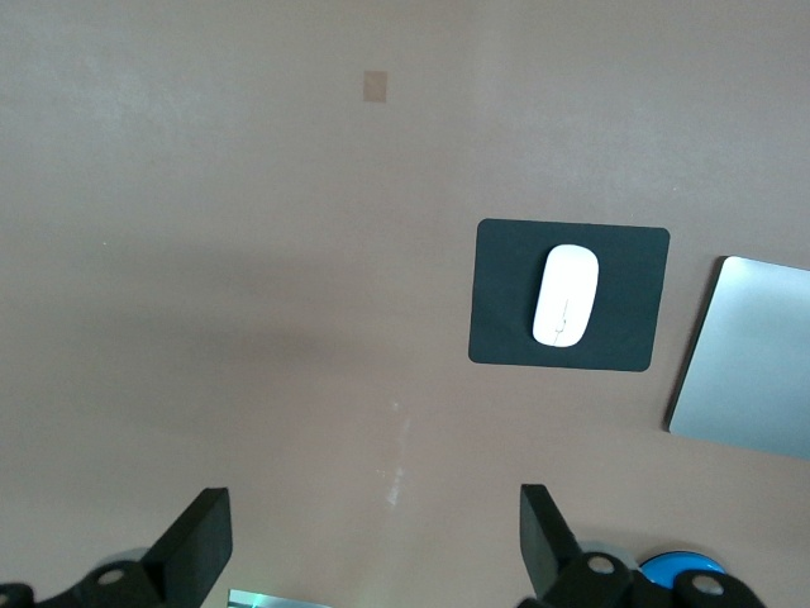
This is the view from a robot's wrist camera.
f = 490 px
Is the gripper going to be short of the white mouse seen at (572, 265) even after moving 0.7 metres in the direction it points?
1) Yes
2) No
2
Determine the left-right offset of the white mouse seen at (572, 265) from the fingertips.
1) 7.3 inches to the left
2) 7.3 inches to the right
2
